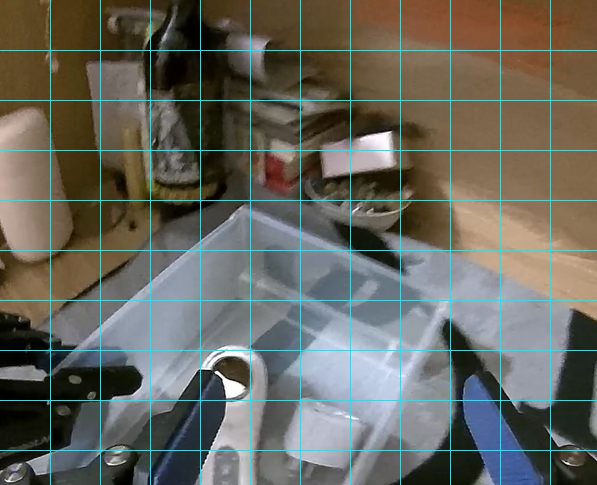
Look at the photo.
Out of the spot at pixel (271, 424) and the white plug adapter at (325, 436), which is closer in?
white plug adapter at (325, 436)
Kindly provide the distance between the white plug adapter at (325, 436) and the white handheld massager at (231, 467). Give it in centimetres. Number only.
5.5
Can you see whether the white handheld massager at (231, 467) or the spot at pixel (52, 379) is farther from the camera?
white handheld massager at (231, 467)
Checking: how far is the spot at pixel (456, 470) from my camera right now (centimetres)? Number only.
20.1
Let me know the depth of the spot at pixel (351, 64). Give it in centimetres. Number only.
39.1
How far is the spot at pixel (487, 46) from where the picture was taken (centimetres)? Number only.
29.8
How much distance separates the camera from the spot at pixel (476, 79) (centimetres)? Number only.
32.1
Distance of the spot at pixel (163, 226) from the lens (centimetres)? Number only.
35.9
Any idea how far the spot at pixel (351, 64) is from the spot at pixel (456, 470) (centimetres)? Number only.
39.4
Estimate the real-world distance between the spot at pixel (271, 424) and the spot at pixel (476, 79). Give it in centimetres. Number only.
34.6
